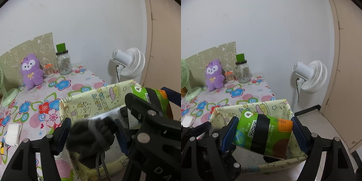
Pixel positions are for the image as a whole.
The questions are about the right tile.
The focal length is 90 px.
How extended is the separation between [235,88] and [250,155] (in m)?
0.400

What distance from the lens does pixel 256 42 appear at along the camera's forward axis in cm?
56.4

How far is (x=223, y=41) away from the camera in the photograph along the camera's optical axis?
1.559 feet

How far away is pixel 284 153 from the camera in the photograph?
0.264ft

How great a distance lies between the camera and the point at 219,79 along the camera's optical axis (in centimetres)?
48.5

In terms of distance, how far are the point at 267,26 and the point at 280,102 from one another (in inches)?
23.66

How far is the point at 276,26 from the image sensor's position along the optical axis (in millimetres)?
535

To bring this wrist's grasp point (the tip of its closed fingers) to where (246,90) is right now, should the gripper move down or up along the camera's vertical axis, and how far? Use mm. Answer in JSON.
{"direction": "up", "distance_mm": 44}

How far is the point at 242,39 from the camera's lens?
0.517 m

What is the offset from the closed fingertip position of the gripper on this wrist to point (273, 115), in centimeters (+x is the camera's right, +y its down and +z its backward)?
(1.5, 2.5, -10.4)

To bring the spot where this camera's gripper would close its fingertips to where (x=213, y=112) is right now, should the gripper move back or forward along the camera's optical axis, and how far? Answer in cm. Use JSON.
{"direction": "forward", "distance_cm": 5.0}

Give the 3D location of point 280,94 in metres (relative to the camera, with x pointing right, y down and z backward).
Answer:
(0.088, 0.038, -0.867)

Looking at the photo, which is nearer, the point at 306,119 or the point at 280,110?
the point at 280,110

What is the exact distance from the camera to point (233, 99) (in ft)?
1.285

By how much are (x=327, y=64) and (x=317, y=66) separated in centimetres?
46.6

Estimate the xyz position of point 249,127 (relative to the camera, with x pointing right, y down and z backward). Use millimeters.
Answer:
(-27, 47, -100)

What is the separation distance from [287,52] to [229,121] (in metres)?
0.668

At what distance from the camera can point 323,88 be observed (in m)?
1.043

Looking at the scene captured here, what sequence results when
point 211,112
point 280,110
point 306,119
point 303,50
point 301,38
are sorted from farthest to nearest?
1. point 306,119
2. point 303,50
3. point 301,38
4. point 211,112
5. point 280,110

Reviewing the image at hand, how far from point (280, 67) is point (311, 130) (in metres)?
0.915

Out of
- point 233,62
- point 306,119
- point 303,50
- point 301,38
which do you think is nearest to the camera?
point 233,62

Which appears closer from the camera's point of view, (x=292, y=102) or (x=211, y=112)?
(x=211, y=112)

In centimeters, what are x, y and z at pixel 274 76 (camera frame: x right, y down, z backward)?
(3.1, -12.5, -75.0)

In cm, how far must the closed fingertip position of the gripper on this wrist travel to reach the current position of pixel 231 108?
11.8

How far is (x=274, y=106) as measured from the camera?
218mm

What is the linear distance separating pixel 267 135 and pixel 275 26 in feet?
2.322

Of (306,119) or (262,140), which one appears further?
(306,119)
